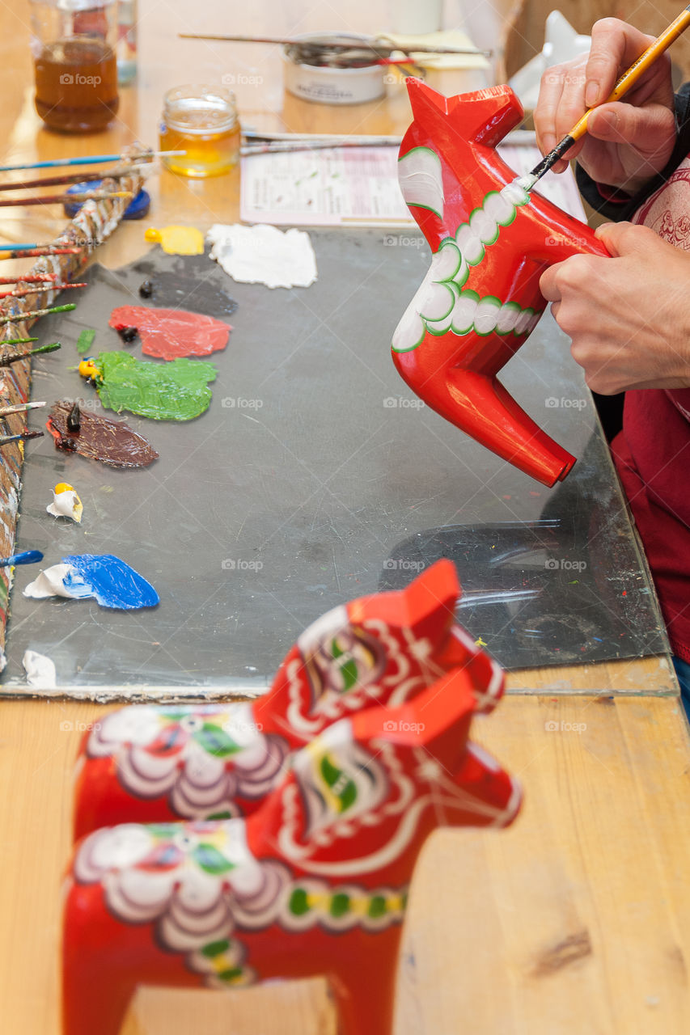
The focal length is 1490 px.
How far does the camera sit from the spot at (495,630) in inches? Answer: 30.6
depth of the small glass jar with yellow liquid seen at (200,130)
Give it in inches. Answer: 42.3
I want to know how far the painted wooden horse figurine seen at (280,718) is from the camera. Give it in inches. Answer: 24.5
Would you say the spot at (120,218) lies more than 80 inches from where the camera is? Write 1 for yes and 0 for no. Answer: 0
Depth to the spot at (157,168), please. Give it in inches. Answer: 42.7
